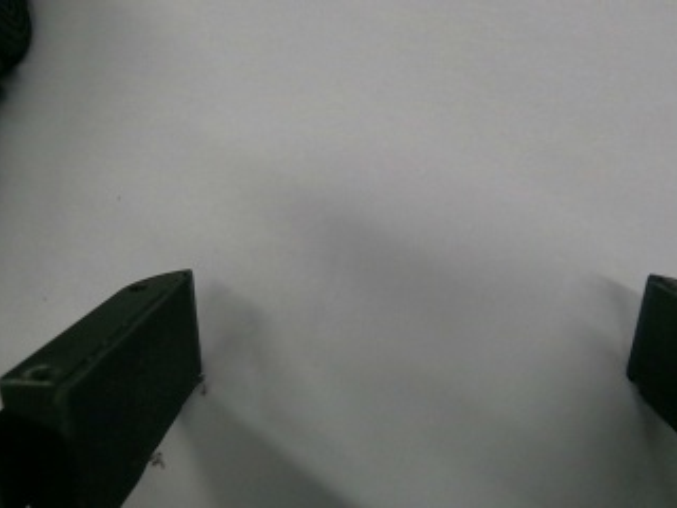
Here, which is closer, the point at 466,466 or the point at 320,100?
the point at 466,466

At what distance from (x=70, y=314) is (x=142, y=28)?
0.105 m

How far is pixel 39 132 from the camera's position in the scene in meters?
0.165

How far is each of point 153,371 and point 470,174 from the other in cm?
10.2

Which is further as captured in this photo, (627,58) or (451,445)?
(627,58)

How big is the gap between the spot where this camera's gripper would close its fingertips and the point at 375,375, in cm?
2.8

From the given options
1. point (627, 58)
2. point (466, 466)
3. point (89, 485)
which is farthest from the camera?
point (627, 58)

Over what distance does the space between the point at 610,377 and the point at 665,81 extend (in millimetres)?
97

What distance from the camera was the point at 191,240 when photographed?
0.144 meters

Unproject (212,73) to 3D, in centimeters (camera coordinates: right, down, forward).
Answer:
(-4.3, -6.3, 16.1)

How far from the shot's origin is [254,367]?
0.429 ft

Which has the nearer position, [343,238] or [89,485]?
[89,485]

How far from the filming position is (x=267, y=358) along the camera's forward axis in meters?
0.131

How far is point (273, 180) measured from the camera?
0.145 m

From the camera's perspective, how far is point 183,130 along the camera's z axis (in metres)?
0.156

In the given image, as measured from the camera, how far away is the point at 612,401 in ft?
0.372

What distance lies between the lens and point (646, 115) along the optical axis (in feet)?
0.451

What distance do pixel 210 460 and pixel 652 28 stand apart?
0.193 meters

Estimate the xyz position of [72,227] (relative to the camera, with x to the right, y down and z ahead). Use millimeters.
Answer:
(-86, -9, 153)

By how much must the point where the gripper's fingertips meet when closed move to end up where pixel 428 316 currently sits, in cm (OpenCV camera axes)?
(0.9, 0.9, 1.5)

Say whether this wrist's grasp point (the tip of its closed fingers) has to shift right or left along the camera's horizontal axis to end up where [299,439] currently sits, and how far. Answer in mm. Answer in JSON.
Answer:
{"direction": "left", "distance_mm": 26}

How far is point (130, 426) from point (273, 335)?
0.059 m

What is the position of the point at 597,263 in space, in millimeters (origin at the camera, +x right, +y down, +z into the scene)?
(73, 3, 125)

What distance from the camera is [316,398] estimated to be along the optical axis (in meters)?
0.125

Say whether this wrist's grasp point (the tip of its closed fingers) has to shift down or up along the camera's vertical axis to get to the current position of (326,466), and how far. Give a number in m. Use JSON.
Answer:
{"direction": "down", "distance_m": 0.047}

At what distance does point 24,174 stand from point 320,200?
0.338ft

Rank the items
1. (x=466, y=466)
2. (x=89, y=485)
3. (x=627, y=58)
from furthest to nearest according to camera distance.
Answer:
(x=627, y=58) > (x=466, y=466) > (x=89, y=485)
